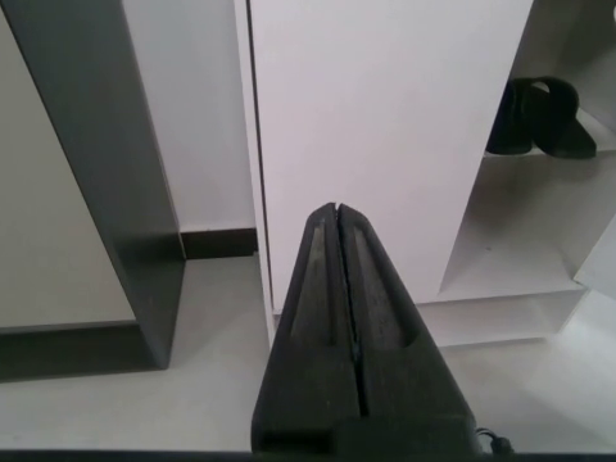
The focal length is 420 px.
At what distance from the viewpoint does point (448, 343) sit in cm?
73.2

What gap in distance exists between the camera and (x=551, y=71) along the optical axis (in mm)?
725

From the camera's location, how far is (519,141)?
55.5 centimetres

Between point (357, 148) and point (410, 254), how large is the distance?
0.202 meters

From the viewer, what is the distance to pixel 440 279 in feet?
2.133

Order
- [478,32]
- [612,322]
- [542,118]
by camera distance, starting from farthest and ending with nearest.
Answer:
[612,322], [542,118], [478,32]

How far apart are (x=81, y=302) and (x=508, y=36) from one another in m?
0.617

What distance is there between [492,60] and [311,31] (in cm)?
19.4

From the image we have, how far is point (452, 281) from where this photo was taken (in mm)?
687

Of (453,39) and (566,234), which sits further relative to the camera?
(566,234)

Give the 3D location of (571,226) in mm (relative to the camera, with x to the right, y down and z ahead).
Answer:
(432, -7, 686)

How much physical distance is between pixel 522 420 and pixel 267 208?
21.01 inches

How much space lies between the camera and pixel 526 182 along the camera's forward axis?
32.07 inches

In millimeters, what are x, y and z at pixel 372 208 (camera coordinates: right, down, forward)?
(85, -29, 554)

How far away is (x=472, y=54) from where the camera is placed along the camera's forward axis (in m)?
0.431

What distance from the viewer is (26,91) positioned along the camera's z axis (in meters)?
0.390

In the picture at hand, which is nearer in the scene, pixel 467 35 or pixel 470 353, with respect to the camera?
pixel 467 35

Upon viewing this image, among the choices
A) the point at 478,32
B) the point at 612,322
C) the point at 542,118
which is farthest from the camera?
the point at 612,322

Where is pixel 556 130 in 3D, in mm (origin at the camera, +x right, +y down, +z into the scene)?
(339, -137, 573)

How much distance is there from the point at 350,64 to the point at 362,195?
0.572 feet

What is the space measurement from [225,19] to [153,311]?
1.526ft

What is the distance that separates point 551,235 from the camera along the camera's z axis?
0.740 meters
